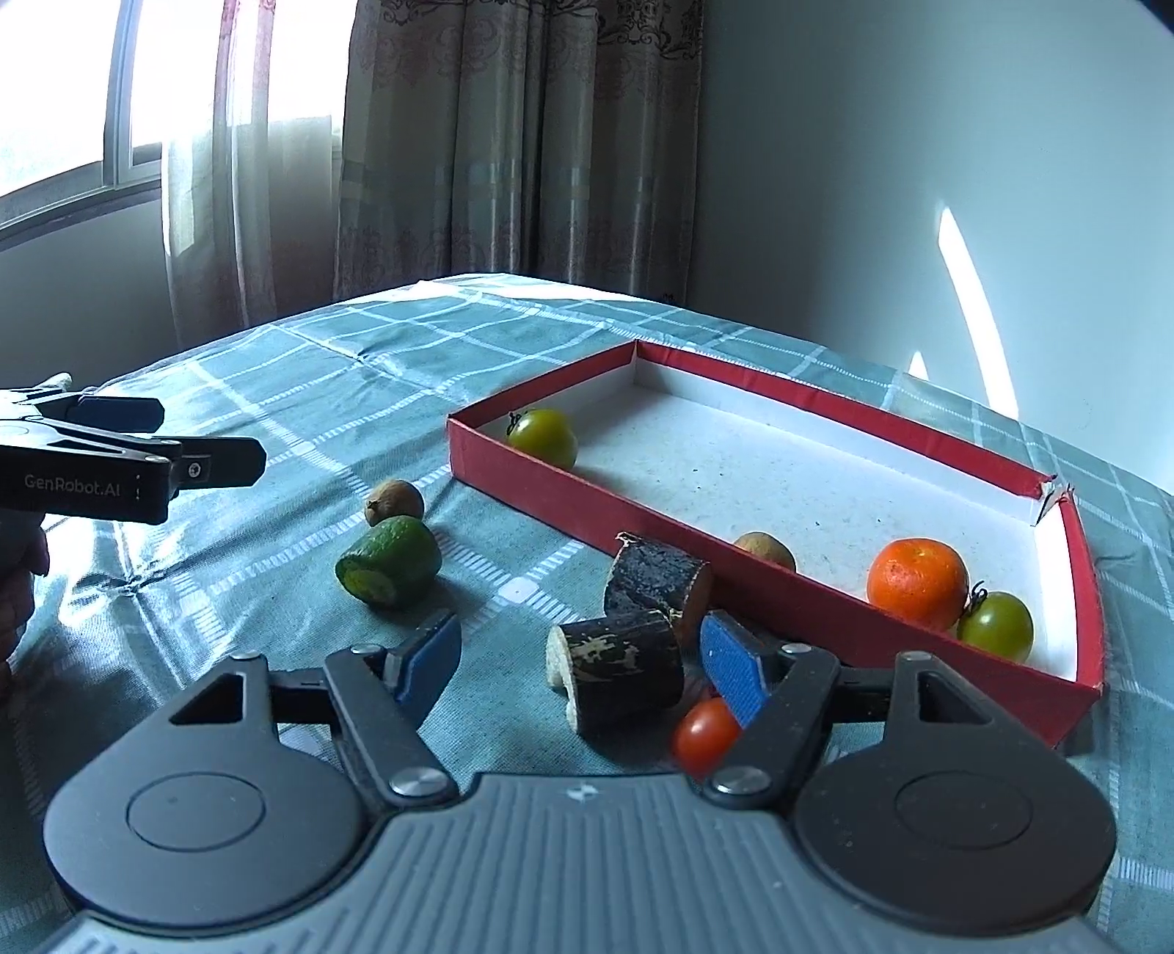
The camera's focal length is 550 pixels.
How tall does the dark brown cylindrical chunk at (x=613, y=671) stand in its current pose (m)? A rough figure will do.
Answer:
0.03m
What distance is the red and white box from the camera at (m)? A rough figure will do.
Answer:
0.28m
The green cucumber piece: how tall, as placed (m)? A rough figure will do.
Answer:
0.03m
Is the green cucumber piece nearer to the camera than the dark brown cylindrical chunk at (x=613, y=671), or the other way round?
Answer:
the dark brown cylindrical chunk
